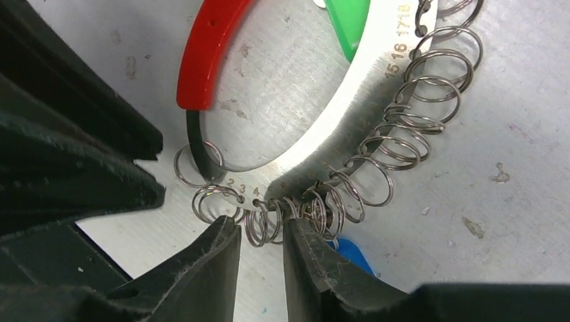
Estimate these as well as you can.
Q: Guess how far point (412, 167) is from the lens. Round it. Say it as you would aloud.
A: sixteen centimetres
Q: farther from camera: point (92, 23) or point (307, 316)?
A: point (92, 23)
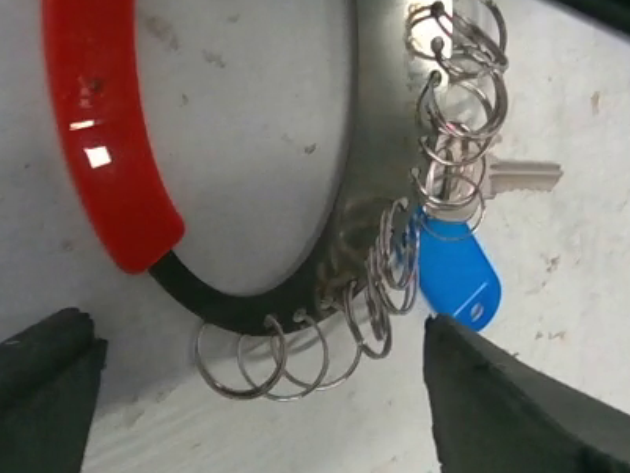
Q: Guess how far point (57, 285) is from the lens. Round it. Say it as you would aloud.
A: fourteen centimetres
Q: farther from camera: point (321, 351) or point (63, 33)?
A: point (321, 351)
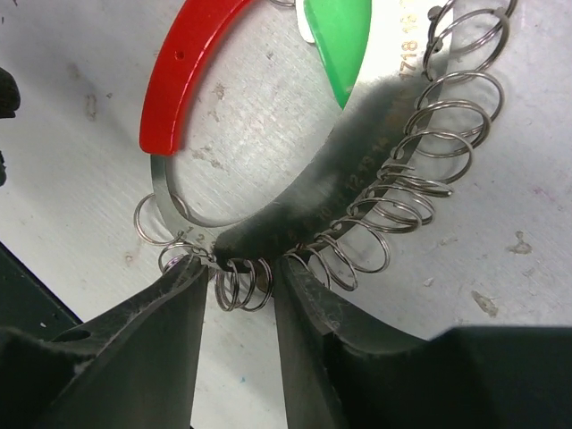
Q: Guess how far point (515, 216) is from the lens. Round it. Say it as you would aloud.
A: thirteen centimetres
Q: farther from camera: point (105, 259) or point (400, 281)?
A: point (105, 259)
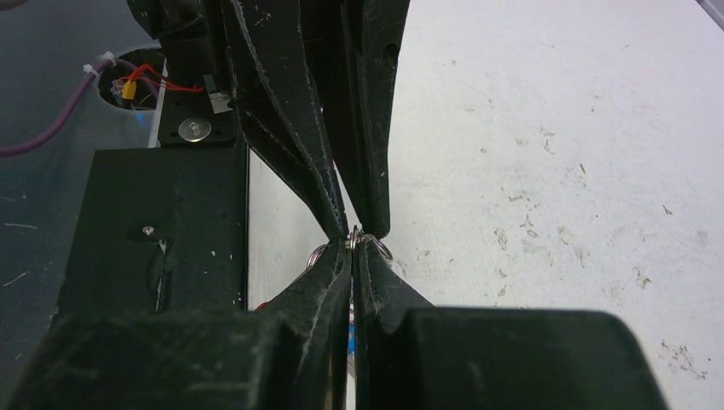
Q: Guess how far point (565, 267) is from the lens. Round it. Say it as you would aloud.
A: thirty-three centimetres
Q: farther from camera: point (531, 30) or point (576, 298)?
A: point (531, 30)
